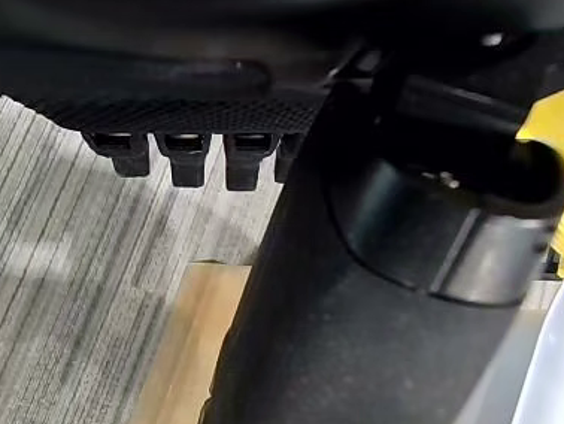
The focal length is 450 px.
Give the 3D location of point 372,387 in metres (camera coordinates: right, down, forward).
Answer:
(0.012, 0.024, 0.063)

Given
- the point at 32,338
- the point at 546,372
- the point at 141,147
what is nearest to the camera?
the point at 141,147

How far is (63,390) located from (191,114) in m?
0.55

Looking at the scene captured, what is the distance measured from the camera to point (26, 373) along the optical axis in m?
0.49

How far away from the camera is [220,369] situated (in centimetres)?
7.4

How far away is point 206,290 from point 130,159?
0.42 metres

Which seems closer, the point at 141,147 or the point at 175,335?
the point at 141,147

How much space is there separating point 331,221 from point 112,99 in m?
0.04

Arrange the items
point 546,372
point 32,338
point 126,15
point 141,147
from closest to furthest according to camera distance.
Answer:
point 126,15 → point 141,147 → point 546,372 → point 32,338

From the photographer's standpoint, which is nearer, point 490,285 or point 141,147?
point 490,285

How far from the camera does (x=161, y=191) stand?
0.59 m

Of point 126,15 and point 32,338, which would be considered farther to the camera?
point 32,338

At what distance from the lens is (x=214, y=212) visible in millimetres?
628

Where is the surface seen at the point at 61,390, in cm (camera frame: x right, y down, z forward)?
(-26.4, 21.5, 51.1)

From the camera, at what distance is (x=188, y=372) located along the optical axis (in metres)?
0.52

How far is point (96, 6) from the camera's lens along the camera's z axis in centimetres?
4.7

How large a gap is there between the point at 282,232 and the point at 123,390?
57.0 centimetres

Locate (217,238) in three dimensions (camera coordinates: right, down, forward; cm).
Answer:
(-9.3, 3.8, 63.0)

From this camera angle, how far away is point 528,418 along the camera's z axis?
0.24 m

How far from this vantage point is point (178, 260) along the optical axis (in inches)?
23.45

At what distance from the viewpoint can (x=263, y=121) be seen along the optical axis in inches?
3.44

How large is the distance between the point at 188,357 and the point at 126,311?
0.10 metres

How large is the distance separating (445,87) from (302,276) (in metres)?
0.03
